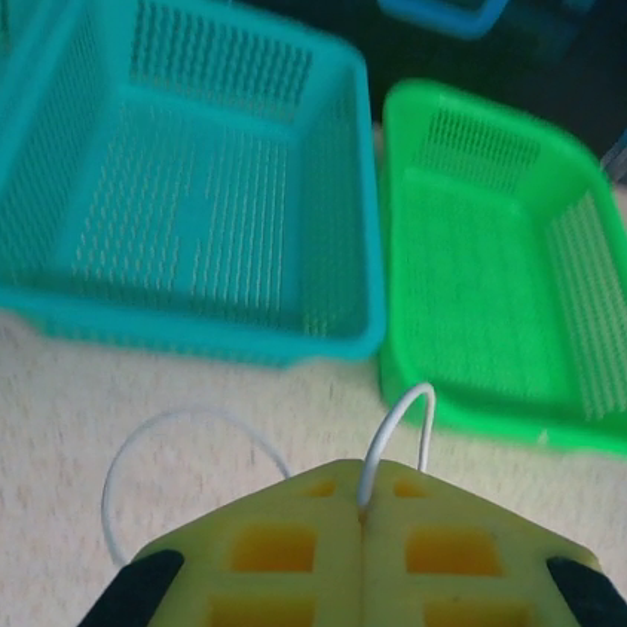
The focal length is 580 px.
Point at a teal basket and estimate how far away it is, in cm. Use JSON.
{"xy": [176, 198], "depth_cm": 52.0}
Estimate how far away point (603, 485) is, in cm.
51.8
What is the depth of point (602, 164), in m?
0.79
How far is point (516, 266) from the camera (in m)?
0.64
